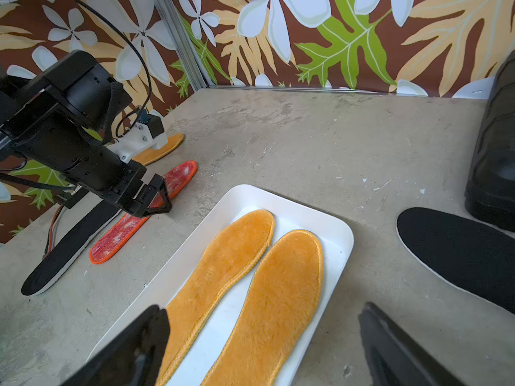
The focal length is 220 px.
Please estimate the fingertips' distance from the fleecy yellow insole located at (x=281, y=302). Use cm. A rough figure will do. Answer: 15 centimetres
Lateral offset, tool tip to the black insole located at (x=489, y=264)? Use cm. A rough figure will do. Answer: right: 22 centimetres
How far off is the red insole located at (x=180, y=174) from the hand's fingertips? Use cm. A rough figure will do. Answer: 39 centimetres
How far forward must the end effector still travel before its fingertips draw level with the black insole located at (x=489, y=264)? Use cm. A rough figure will do. Answer: 10 centimetres
